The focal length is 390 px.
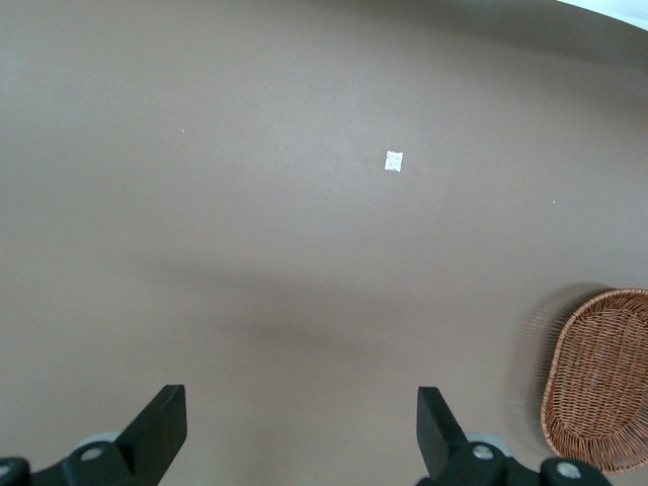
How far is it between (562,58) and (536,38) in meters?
0.049

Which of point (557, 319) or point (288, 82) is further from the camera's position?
point (557, 319)

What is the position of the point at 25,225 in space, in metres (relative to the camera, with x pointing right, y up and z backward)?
(-0.449, 0.034, -0.583)

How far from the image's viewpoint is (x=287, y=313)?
61.1cm

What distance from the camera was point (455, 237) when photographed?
1.981ft

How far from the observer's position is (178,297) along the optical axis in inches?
23.72

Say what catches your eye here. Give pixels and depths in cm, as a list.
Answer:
- basket (602, 379): 64.3 cm

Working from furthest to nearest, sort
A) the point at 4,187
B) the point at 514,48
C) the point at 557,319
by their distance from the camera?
the point at 557,319, the point at 514,48, the point at 4,187

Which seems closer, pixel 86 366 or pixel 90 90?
pixel 90 90

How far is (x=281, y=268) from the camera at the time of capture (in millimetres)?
602

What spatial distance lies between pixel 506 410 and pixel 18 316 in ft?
2.588

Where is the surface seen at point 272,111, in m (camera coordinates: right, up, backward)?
(-0.078, 0.198, -0.569)

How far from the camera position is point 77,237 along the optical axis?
586 mm

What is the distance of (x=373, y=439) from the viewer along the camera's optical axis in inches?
25.35

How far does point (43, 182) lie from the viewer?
22.64 inches

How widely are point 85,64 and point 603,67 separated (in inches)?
29.60

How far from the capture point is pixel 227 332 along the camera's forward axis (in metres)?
0.612

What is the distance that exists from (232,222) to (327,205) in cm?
14.5
